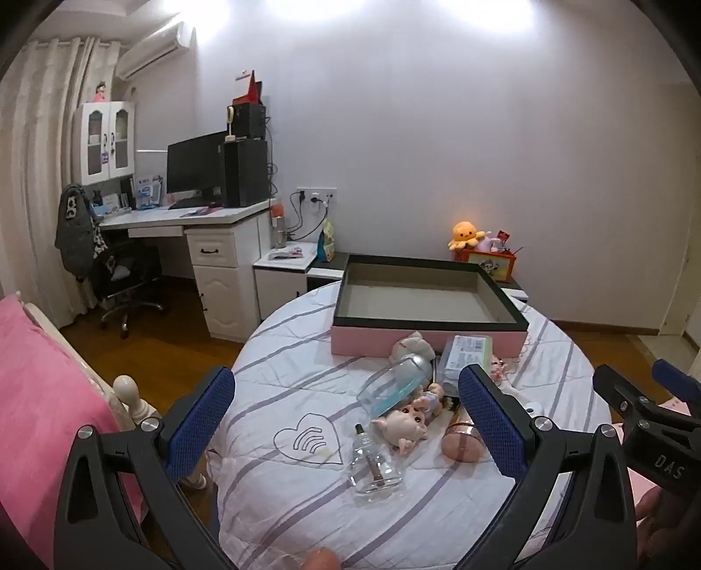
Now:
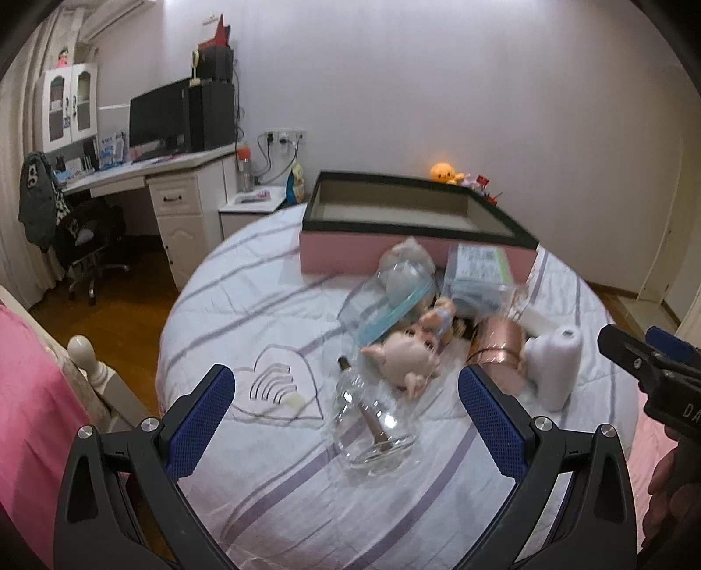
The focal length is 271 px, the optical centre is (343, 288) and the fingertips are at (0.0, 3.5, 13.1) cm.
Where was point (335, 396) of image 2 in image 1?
[351, 450]
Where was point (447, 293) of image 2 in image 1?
[438, 379]
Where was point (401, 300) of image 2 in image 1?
[403, 385]
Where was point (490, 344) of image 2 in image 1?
[465, 420]
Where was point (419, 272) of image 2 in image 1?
[418, 365]
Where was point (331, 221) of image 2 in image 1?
[356, 317]
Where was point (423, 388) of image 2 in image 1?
[411, 448]
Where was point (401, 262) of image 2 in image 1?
[406, 357]
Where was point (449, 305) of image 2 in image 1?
[438, 389]
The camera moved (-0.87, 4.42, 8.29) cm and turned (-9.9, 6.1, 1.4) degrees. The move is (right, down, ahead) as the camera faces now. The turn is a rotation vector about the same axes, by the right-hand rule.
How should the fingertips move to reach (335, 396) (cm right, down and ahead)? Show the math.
In image 1: (351, 450)
Lens distortion: too large to triangulate
Depth: about 16.4 cm
Right of the camera: about -0.5 cm
Down from the camera: about 6.9 cm
From the fingertips = (right, down, depth) - fingertips = (-0.5, 6.9, 16.4) - (0.0, 3.5, 13.1) = (-0.5, 3.4, 3.3) cm
Between the fingers? no
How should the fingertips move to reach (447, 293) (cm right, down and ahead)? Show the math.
In image 1: (438, 379)
Lens distortion: too large to triangulate
Depth: about 21.0 cm
Right of the camera: about 8.4 cm
Down from the camera: about 0.4 cm
From the fingertips = (right, down, depth) - fingertips = (8.4, 0.4, 21.0) - (0.0, 3.5, 13.1) = (8.4, -3.1, 7.9) cm
Between the fingers? no
